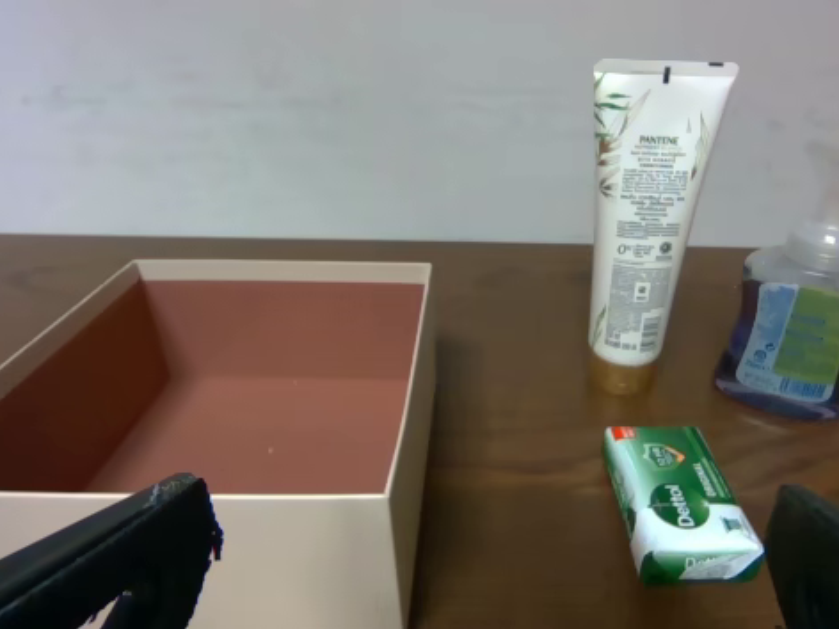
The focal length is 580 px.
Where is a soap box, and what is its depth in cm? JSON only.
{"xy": [694, 542], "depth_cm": 26.2}
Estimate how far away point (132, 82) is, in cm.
54.7
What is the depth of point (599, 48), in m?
0.531
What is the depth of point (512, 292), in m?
0.528
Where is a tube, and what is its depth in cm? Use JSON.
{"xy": [658, 98], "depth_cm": 31.6}
